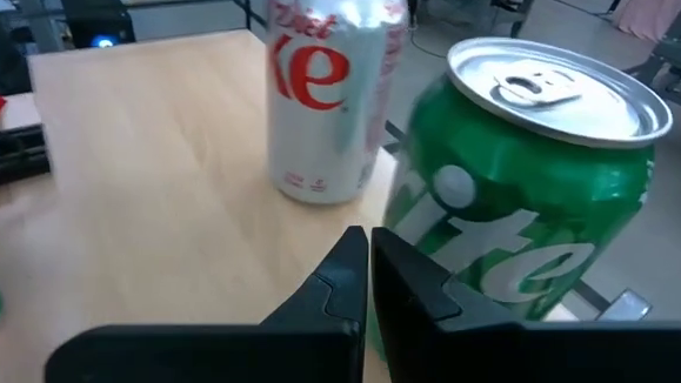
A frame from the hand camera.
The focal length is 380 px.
In this image, the depth of pixel <387, 79> is roughly 18.0 cm.
The camera's distance to pixel <294, 277> comes out to 19.0 cm.
The range from the camera to pixel <673, 175> is 202.0 cm.
Relative to pixel <139, 88>, pixel <640, 52> is further back by 303.8 cm.
distance from pixel <294, 277> to pixel <32, 257> is roughly 29.7 cm
The vector from pixel <640, 52> to pixel <572, 15> has a length of 88.2 cm.
